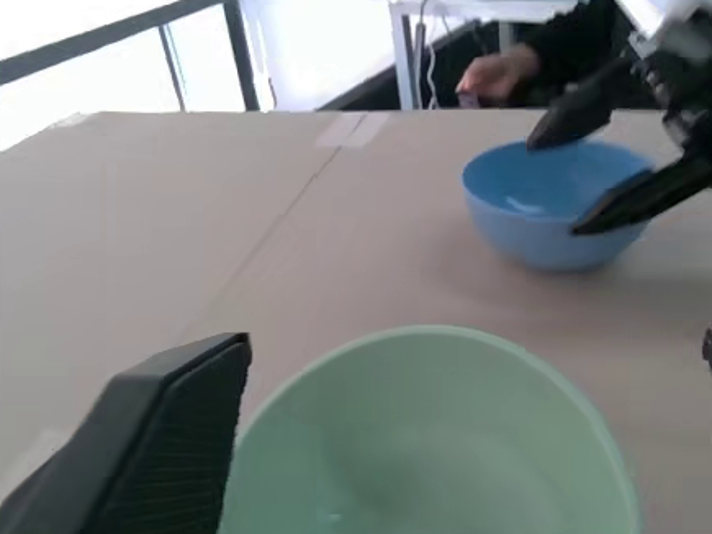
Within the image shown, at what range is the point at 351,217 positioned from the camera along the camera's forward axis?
20.57 inches

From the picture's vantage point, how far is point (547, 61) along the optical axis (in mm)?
1025

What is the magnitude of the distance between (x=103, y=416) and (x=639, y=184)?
324 mm

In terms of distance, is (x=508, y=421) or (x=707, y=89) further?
(x=707, y=89)

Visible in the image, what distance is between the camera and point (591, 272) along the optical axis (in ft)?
1.310

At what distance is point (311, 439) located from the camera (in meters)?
0.233

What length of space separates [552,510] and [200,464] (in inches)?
6.47

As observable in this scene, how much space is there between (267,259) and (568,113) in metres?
0.234

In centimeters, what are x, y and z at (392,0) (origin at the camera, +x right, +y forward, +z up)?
(8.4, 149.0, 60.5)

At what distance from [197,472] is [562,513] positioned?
0.536 ft

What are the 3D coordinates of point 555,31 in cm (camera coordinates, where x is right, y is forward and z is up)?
(32.3, 103.1, 38.1)

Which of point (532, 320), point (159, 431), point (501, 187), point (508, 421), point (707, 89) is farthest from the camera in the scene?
point (501, 187)

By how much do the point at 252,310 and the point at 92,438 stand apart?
14.24 inches

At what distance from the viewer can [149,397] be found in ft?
0.241

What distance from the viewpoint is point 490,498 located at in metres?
0.226

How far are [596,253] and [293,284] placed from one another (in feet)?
0.657

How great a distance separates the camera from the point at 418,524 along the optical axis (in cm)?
23.3

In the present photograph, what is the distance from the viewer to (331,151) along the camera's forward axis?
65.5 cm

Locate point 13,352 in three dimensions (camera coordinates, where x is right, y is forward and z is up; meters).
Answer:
(-0.217, 0.429, -0.055)

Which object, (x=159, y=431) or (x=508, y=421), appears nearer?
(x=159, y=431)

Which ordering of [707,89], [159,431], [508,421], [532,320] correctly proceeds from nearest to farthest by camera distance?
[159,431] → [508,421] → [707,89] → [532,320]

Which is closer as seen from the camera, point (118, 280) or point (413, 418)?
point (413, 418)

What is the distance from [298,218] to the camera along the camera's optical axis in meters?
0.534
